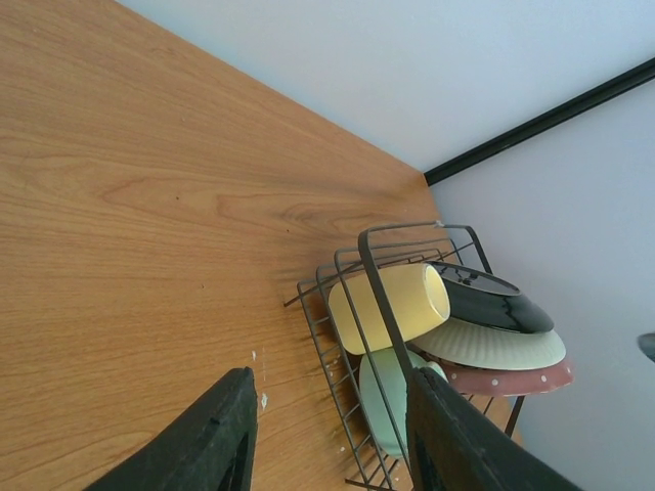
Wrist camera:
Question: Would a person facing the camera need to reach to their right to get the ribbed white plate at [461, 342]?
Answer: no

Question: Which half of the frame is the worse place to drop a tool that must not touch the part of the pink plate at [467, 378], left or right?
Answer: right

